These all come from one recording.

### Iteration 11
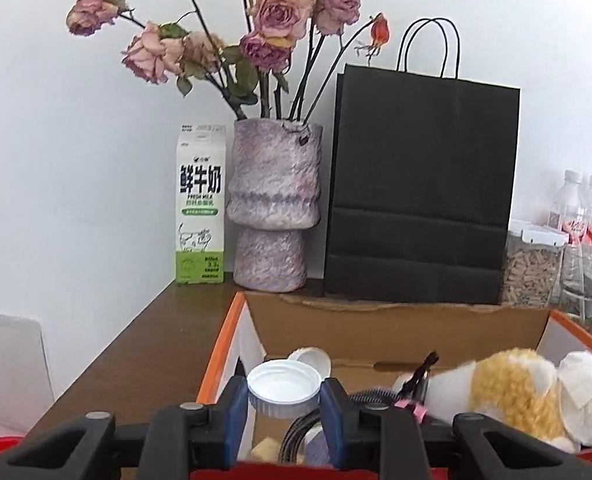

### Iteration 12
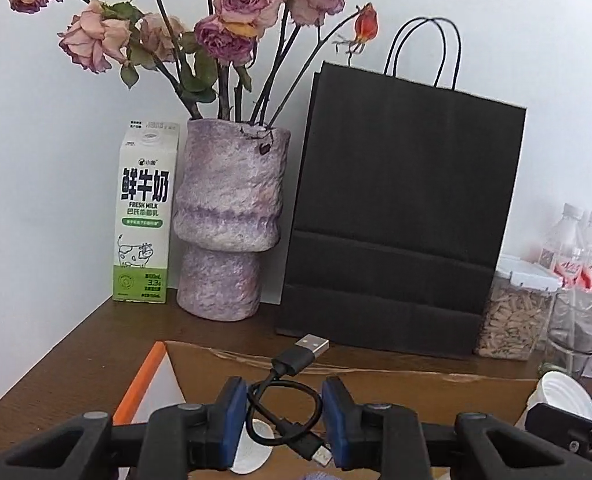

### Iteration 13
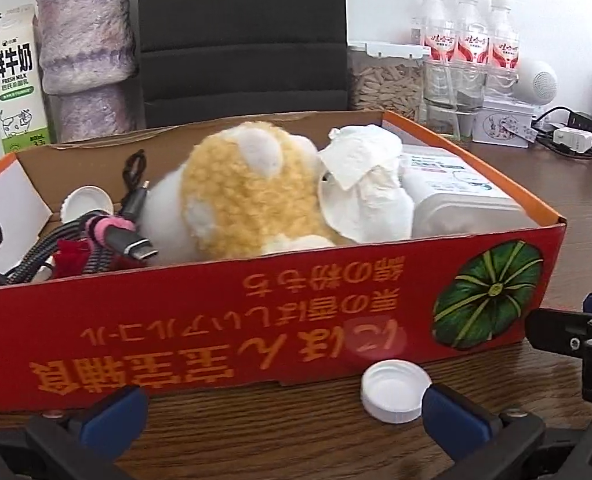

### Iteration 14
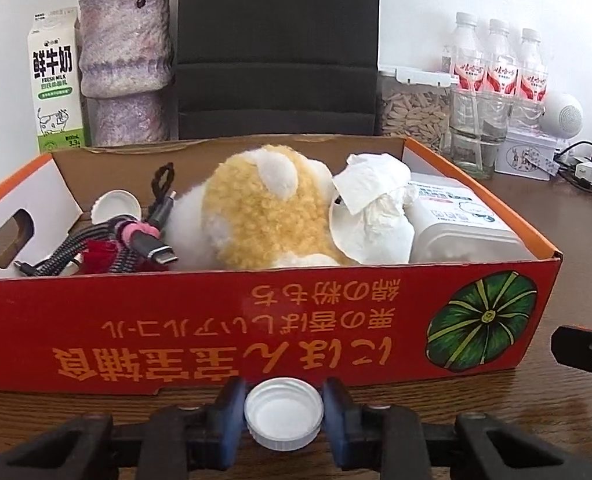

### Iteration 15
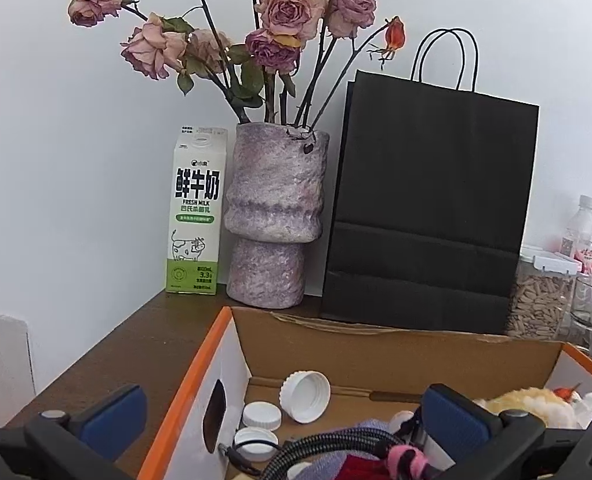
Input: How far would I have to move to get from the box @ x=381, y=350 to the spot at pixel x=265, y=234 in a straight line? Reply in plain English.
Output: About 23.9 cm apart.
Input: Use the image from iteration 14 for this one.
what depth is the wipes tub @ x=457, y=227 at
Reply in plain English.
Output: Roughly 19.9 cm from the viewpoint.
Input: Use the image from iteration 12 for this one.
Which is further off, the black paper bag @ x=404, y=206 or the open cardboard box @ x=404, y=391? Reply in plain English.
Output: It would be the black paper bag.
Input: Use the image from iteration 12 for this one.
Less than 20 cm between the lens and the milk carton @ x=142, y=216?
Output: No
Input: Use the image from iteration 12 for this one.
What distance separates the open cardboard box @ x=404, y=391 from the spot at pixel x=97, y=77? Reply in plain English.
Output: Best guess: 59.1 cm.
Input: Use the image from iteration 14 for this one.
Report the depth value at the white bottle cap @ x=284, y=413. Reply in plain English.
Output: Depth: 12.1 cm.
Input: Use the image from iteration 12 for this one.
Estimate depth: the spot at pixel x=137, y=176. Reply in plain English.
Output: It's 50.7 cm away.
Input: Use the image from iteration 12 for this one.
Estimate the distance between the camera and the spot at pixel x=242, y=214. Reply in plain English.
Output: Estimated at 48.9 cm.
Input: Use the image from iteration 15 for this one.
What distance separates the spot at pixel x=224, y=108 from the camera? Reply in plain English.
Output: Somewhere near 65.0 cm.
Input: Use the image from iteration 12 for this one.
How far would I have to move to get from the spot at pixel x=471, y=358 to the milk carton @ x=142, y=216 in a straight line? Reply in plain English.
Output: Around 46.4 cm.
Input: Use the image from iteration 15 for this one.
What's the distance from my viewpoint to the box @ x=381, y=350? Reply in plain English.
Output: 36.4 cm or so.
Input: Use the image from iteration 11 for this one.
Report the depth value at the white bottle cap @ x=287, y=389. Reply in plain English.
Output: 13.8 cm, roughly.
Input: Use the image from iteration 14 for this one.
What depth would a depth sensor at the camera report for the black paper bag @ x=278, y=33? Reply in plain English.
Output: It's about 50.5 cm away.
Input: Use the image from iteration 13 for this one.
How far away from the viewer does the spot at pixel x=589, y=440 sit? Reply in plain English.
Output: Approximately 6.9 cm.
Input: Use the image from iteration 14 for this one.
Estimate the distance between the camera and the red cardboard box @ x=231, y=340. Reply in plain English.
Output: I'd estimate 17.6 cm.
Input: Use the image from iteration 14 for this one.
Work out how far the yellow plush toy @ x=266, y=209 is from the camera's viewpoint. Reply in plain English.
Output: Depth: 19.0 cm.
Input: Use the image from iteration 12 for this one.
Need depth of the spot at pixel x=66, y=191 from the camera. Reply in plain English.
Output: 61.4 cm from the camera.
